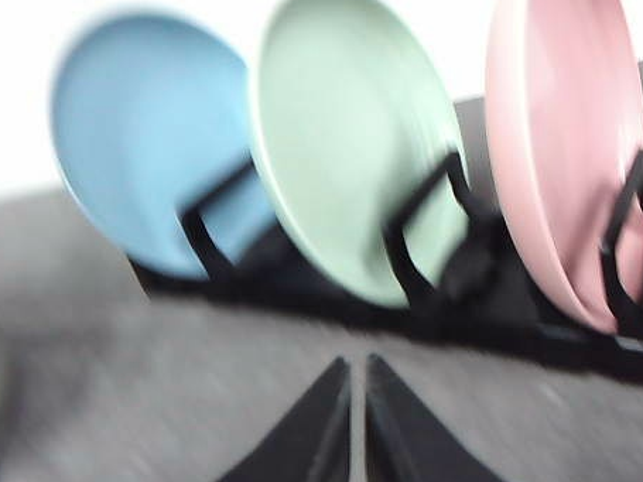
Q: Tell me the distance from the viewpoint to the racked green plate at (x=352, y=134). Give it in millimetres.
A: approximately 409 millimetres
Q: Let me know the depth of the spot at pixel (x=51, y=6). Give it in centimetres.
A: approximately 72 centimetres
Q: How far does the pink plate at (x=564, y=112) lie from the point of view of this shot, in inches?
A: approximately 14 inches
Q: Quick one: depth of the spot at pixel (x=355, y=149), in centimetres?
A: approximately 41 centimetres
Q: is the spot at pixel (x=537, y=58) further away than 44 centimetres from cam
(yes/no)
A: no
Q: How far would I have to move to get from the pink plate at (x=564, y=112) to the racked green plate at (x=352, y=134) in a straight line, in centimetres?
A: approximately 13 centimetres
